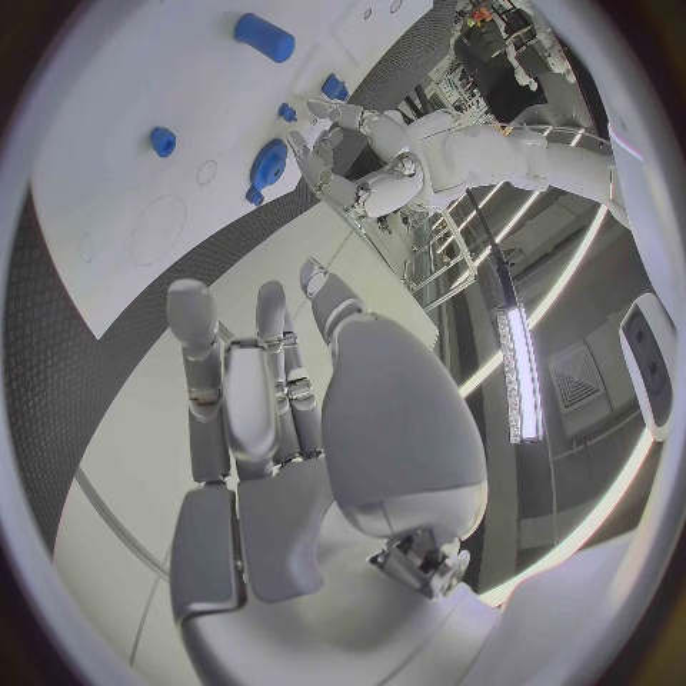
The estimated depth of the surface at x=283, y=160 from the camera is 8 in.
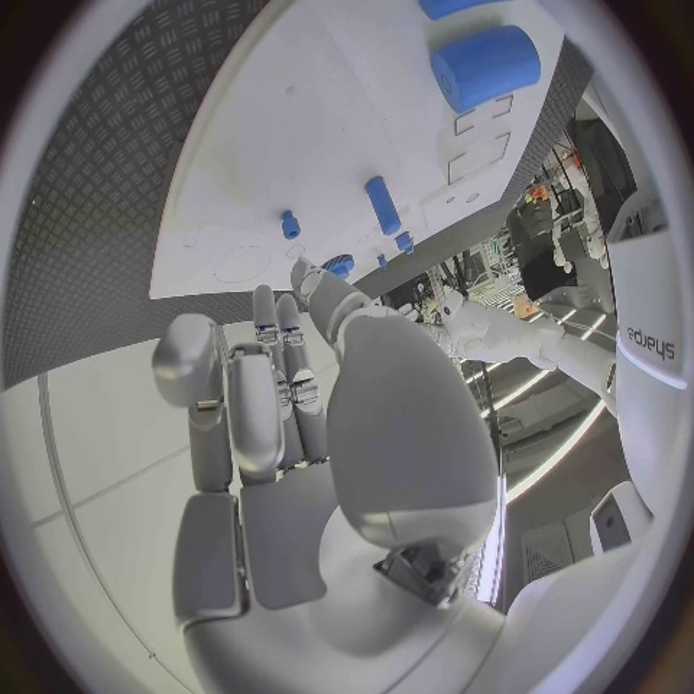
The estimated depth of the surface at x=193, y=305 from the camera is 8 in.
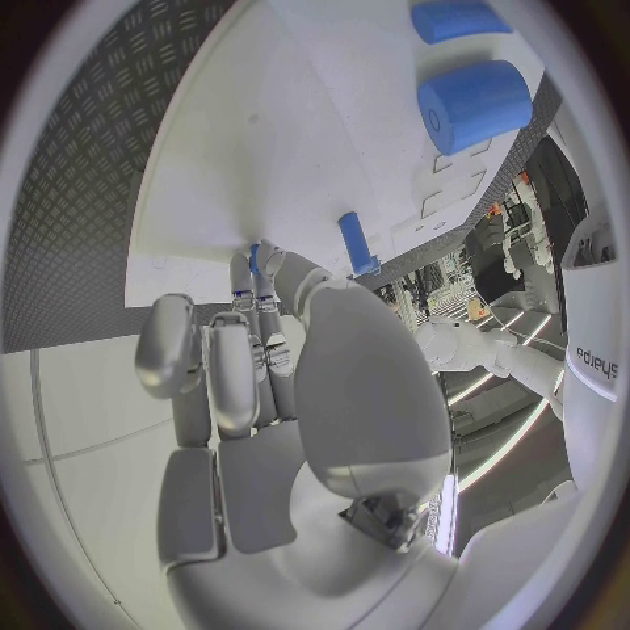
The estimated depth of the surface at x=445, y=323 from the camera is 14 in.
